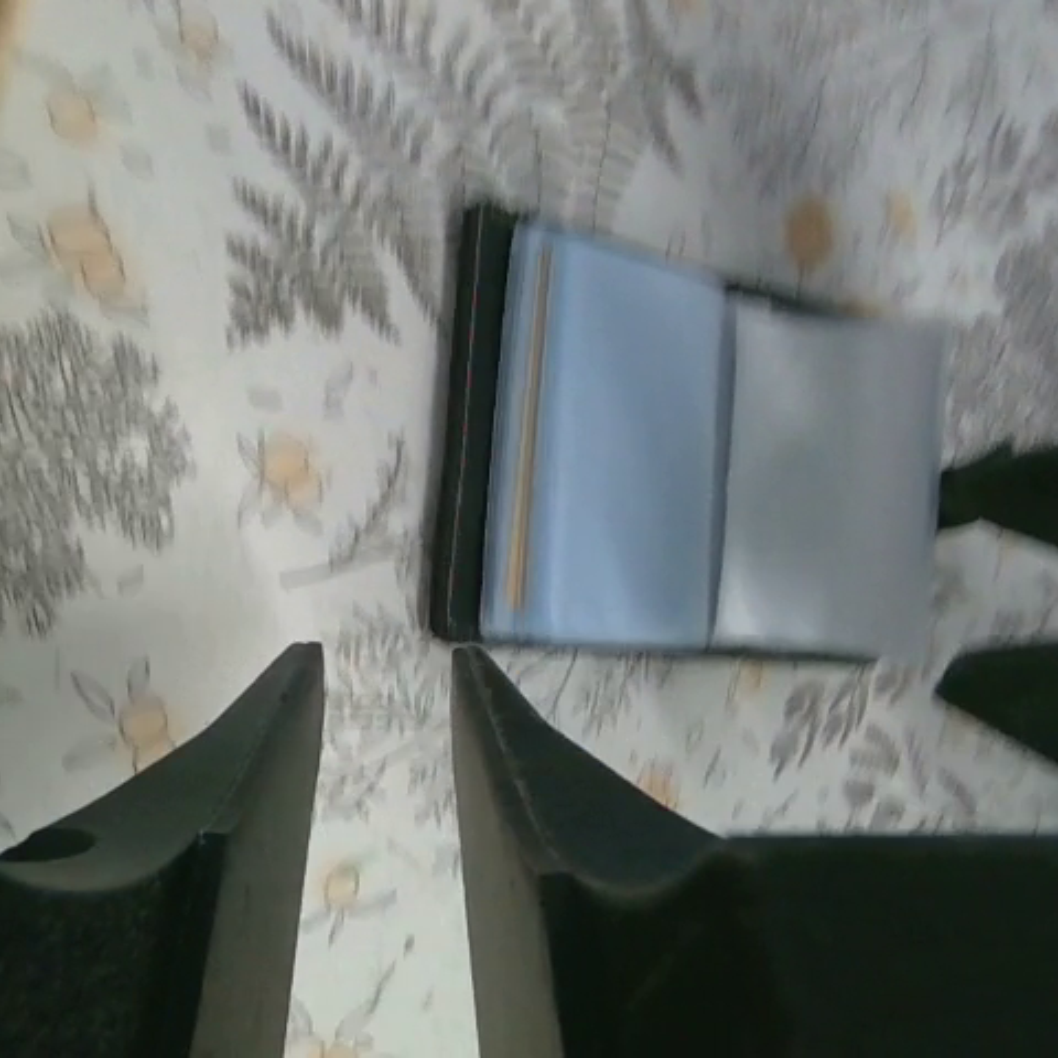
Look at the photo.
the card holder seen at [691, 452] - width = 0.095m.
